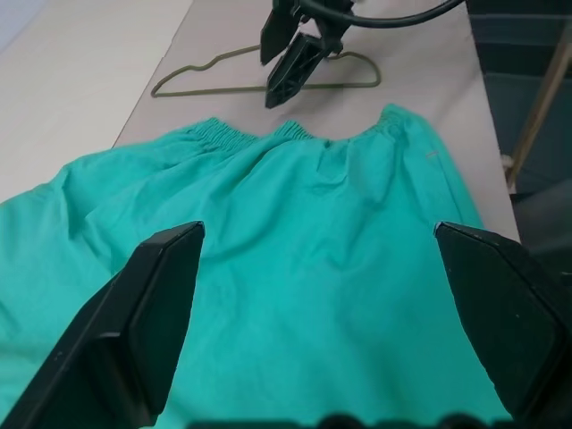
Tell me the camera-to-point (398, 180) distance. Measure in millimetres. 262 mm
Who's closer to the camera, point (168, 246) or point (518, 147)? Point (168, 246)
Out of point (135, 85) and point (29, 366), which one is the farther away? Point (135, 85)
